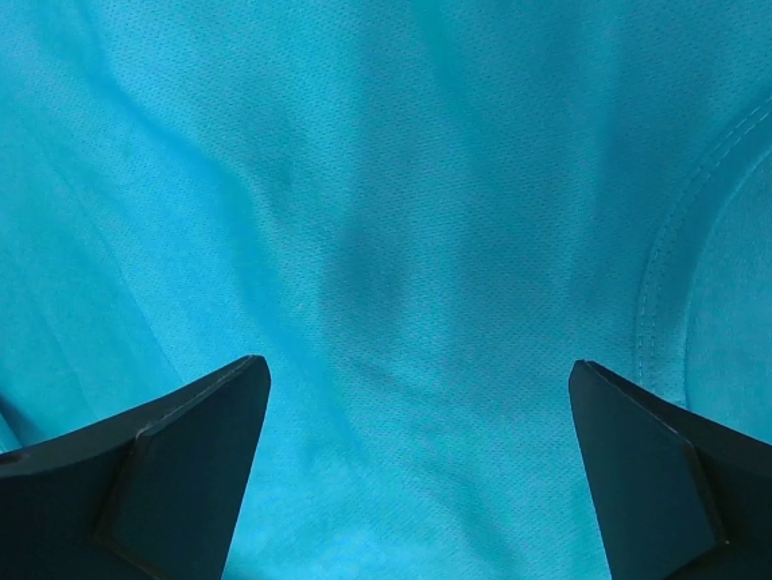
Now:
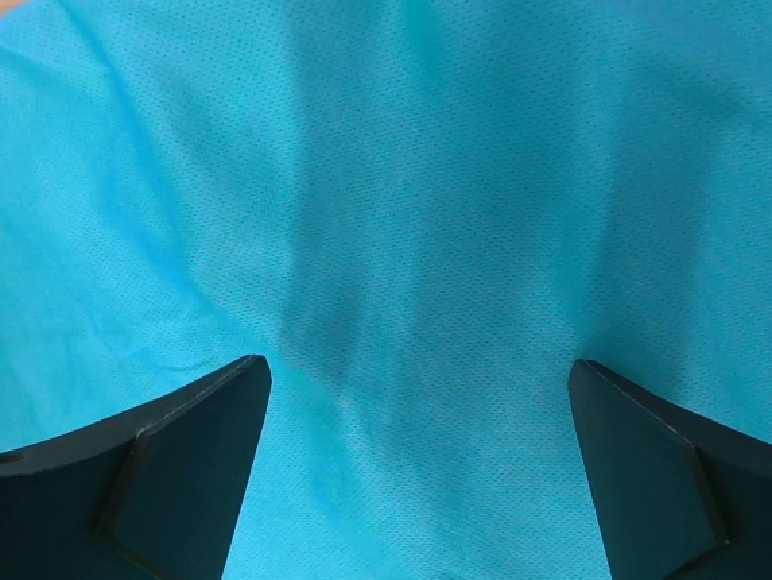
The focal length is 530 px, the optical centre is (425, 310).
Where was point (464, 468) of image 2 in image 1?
[367, 249]
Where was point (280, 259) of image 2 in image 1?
[188, 53]
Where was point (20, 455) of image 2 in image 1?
on the gripper
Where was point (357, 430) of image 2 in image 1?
[272, 223]
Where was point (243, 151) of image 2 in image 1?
out of view
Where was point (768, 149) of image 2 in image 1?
out of view
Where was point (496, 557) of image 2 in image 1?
[405, 340]
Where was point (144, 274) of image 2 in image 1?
[80, 93]
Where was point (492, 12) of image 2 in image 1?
out of view
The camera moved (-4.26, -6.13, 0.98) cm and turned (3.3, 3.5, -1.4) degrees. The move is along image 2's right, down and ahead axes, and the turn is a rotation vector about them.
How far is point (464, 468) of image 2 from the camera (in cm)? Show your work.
In image 1: (367, 249)
Lens distortion: small
Corrected for the turn = (367, 249) rotated by (-3.3, -3.5, 1.4) degrees = (335, 278)
Shift in y = 278 - 468 = -190 px
Pixels from centre = 278 - 310 = -32 px
Depth = (focal length * move down - pixels from centre * move ahead) / shift = (530 * (-6.13) - (-32) * 0.98) / (-190) = (-3248.9 - (-31.36)) / (-190) = -3217.54 / (-190) = 16.9 cm
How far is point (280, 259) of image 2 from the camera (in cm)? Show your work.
In image 1: (188, 53)
Lens distortion: small
Corrected for the turn = (188, 53) rotated by (-3.3, -3.5, 1.4) degrees = (161, 77)
Shift in y = 77 - 259 = -182 px
Pixels from centre = 77 - 310 = -233 px
Depth = (focal length * move down - pixels from centre * move ahead) / shift = (530 * (-6.13) - (-233) * 0.98) / (-182) = (-3248.9 - (-228.34)) / (-182) = -3020.56 / (-182) = 16.6 cm
